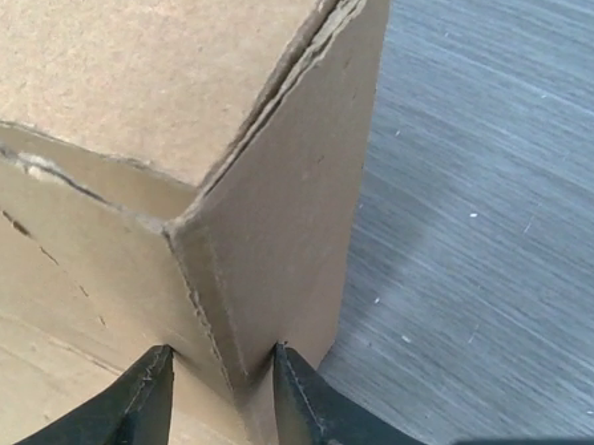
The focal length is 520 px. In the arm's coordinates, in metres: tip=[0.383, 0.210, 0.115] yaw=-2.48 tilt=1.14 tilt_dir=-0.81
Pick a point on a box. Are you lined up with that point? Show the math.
Box: pixel (108, 93)
Spot straight below the gripper: (219, 354)
Offset right in the image: about 0.002 m
Offset up in the image: about 0.028 m
Image right, in the arm's axes = (cos(yaw), sin(yaw)) = (cos(-2.48), sin(-2.48)) = (-0.789, -0.614)
Image up, in the arm's axes = (-sin(yaw), cos(yaw)) = (0.614, -0.789)
Move = offset right * image right + offset up * image up = 0.002 * (-0.789, -0.614) + 0.028 * (0.614, -0.789) = (0.016, -0.023) m
Target = tip + move = (0.383, 0.210) + (0.016, -0.023) = (0.399, 0.187) m
Length of the move = sqrt(0.016^2 + (-0.023)^2) = 0.028 m
Lined up (within 0.02 m)? 0.028 >= 0.02, so no
